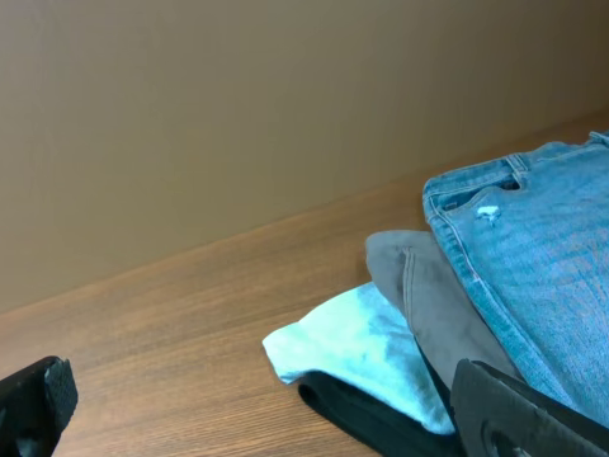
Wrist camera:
**Question:** Should the TCP slide left or right to align with the jeans located at (551, 217)? Use a full sentence.
**Answer:** To reach the jeans located at (551, 217), the hand has to go right.

**Question:** Distance between end-effector fingertips and the grey garment located at (415, 279) in inches? Use a full sentence.
**Answer:** The gap between the jaw tips and the grey garment located at (415, 279) is about 9.7 inches.

**Question:** I need to line up with the pale-blue cloth located at (350, 342). How far sideways in inches? Use a full sentence.
**Answer:** The side offset from the fingertips to the pale-blue cloth located at (350, 342) works out to 2.8 inches to the right.

**Question:** After going 5 inches forward, am I still short of the pale-blue cloth located at (350, 342)? (yes/no)
**Answer:** yes

